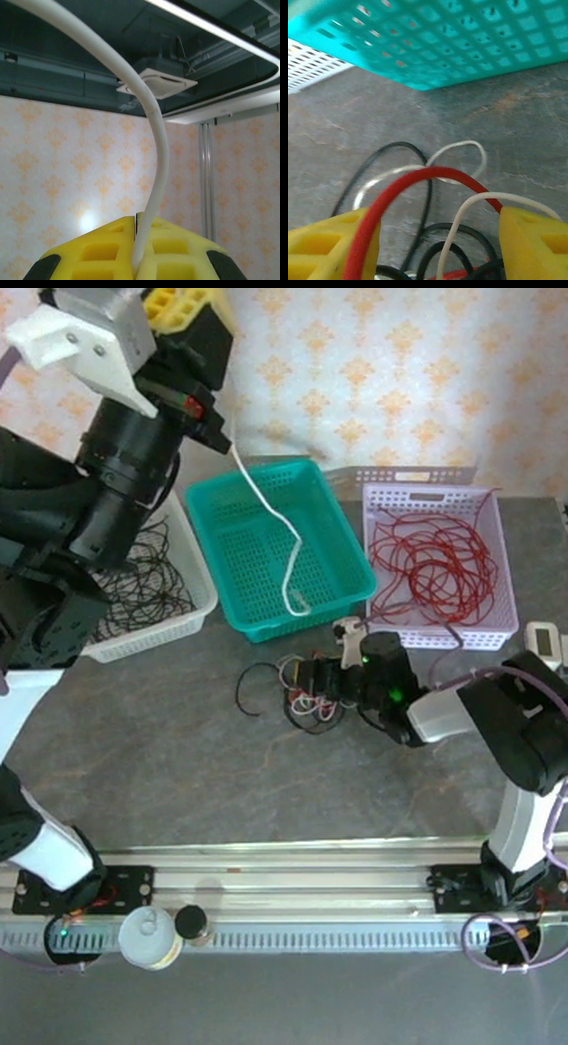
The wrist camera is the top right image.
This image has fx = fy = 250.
[request] Move the jaws to point at the teal basket at (500, 32): how far each way? [centimetres]
[reply] I'd say 2.6 cm to the right and 6.2 cm up.
[request] How much does the wrist need to advance for the fingertips to be even with the teal basket at (500, 32)? [centimetres]
[reply] 4.7 cm from the fingertips.
